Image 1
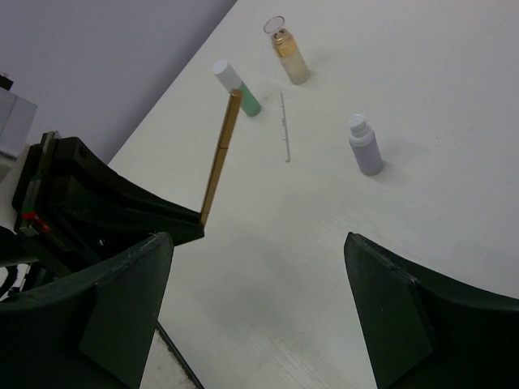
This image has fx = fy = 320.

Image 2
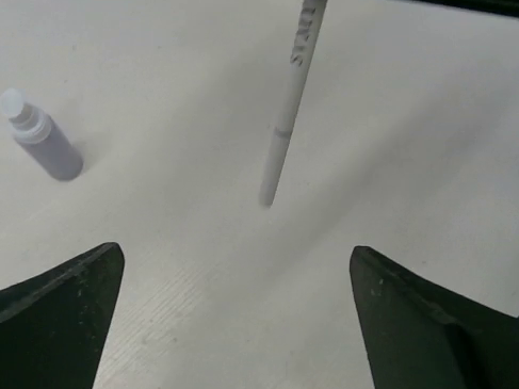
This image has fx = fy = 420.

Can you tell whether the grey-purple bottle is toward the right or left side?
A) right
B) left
B
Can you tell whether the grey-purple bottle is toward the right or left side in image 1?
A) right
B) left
A
